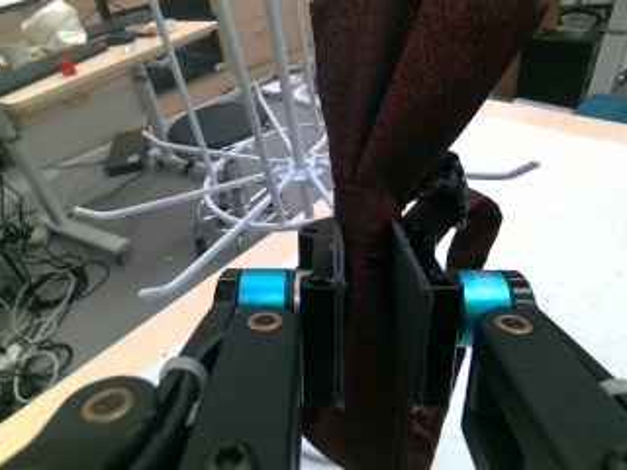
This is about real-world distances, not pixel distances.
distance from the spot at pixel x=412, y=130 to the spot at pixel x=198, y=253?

1.52 metres.

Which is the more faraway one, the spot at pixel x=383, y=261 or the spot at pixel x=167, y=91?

The spot at pixel x=167, y=91.

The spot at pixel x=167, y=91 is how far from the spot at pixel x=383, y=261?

2.86 metres.

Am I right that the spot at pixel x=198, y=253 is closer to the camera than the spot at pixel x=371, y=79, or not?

No.

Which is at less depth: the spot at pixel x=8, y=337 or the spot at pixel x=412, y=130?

The spot at pixel x=412, y=130.

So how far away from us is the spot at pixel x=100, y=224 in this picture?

1.82 metres.

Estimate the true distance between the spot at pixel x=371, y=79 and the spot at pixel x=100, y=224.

1.96 metres.

